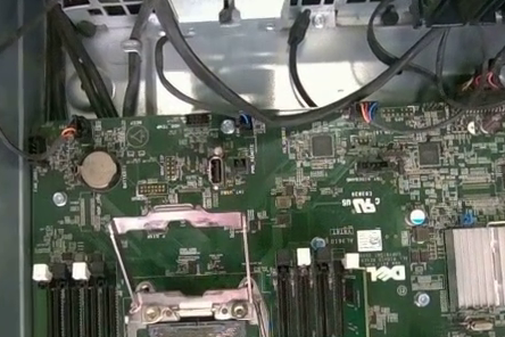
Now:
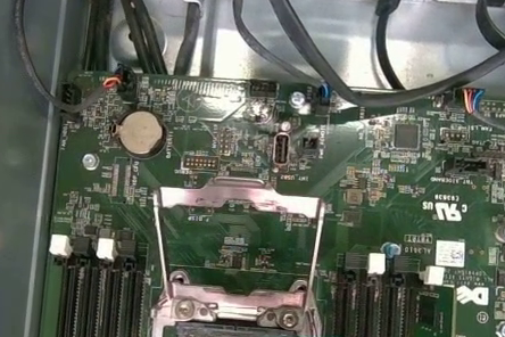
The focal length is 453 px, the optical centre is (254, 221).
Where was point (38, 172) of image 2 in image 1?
[16, 213]
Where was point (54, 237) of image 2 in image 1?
[35, 266]
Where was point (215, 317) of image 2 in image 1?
[178, 316]
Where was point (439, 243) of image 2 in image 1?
[359, 232]
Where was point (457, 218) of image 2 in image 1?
[372, 209]
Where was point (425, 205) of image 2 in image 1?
[344, 202]
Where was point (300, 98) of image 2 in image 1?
[230, 125]
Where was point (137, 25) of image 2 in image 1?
[86, 77]
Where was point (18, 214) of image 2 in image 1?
[3, 251]
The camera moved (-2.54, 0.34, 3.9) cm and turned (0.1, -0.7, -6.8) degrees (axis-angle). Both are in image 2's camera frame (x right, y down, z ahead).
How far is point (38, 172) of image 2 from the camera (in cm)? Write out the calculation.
Match in image 1: (16, 213)
Lens distortion: small
Corrected for the turn = (16, 213) rotated by (-0.1, 0.7, 6.8) degrees = (26, 186)
Shift in y = 186 - 172 = 14 px
Pixels from centre = 186 - 221 = -35 px
Depth = (focal length × move down - pixels from centre × move ahead) / shift = (453 × 0.34 - (-35) × 3.9) / 14 = (154.02 - (-136.5)) / 14 = 290.52 / 14 = 20.8 cm
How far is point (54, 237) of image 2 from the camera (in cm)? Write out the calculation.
Match in image 1: (35, 266)
Lens distortion: small
Corrected for the turn = (35, 266) rotated by (-0.1, 0.7, 6.8) degrees = (38, 241)
Shift in x = 38 - 54 = -16 px
Pixels from centre = 38 - 254 = -216 px
Depth = (focal length × move right - pixels from centre × move ahead) / shift = (453 × (-2.54) - (-216) × 3.9) / (-16) = (-1150.62 - (-842.4)) / (-16) = -308.22 / (-16) = 19.3 cm
